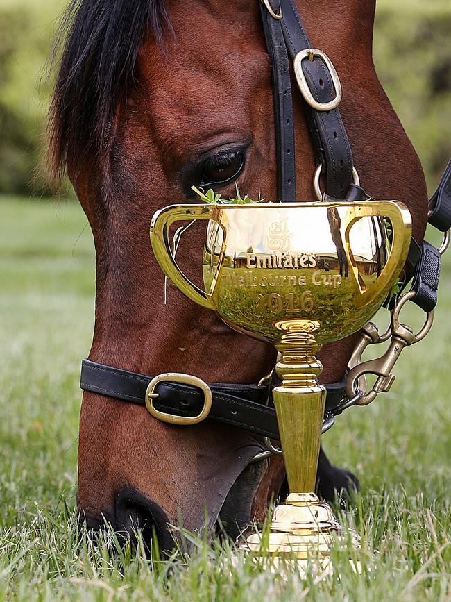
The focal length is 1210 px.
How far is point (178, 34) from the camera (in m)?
1.162
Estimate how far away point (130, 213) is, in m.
1.123
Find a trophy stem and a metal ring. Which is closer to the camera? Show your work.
Trophy stem: pixel (301, 455), depth ~ 106.8 cm
Metal ring: pixel (398, 310), depth ~ 118.0 cm
Compare the depths: 106.8 < 118.0
Closer to the camera: trophy stem
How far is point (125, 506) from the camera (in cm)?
107.6
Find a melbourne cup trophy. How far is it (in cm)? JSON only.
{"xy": [295, 314], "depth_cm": 106.2}
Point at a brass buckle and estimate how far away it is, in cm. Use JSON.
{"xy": [185, 382], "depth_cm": 110.2}
